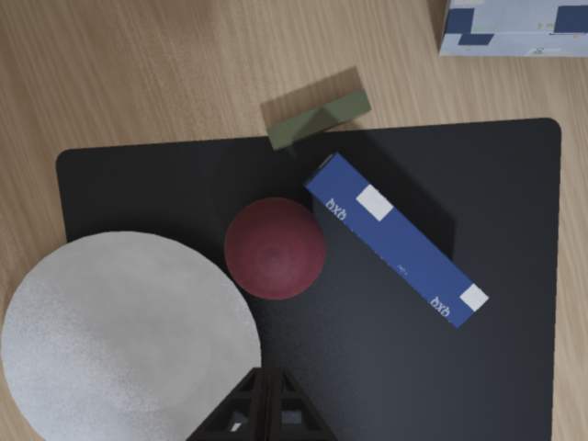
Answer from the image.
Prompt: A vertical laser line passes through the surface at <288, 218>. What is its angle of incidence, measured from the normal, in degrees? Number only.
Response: 49

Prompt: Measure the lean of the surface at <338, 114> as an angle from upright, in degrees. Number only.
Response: 90

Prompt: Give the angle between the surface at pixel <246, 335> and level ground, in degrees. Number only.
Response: 25

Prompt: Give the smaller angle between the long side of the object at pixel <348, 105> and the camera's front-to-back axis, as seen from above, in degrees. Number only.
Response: 72

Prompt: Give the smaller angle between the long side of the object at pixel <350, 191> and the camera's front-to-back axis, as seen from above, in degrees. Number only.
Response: 44

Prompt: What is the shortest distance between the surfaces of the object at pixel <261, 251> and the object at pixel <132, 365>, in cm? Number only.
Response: 1

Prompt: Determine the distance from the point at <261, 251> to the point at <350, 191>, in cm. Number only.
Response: 7

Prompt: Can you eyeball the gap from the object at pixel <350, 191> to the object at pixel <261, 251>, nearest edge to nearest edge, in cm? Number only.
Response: 1

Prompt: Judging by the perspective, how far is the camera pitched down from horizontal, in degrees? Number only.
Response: 83

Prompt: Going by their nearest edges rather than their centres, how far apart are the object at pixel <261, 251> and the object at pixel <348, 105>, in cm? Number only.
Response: 4

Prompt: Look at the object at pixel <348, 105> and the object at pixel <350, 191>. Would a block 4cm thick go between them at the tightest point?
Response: no

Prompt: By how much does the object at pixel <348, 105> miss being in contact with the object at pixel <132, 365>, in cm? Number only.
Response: 10

